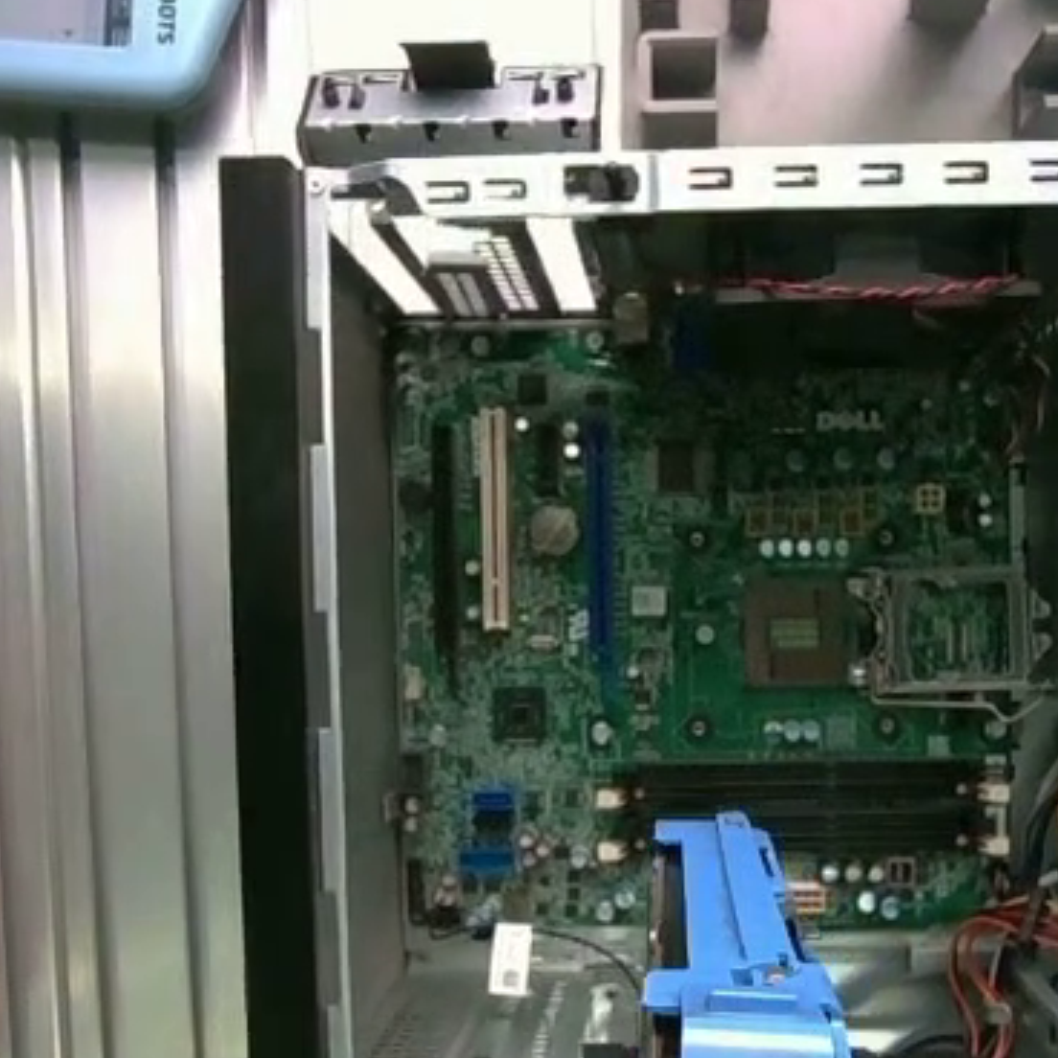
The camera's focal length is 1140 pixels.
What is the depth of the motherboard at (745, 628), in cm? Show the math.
Actual span ≈ 24.6 cm
Edges: (401, 628), (1030, 628)
Span in pixels = 1030 − 401 = 629 px
Depth = focal length × actual span / span in pixels = 1140 × 24.6 / 629 = 44.6 cm
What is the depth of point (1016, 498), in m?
0.451
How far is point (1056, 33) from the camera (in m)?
0.415
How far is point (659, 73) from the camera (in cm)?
42.8
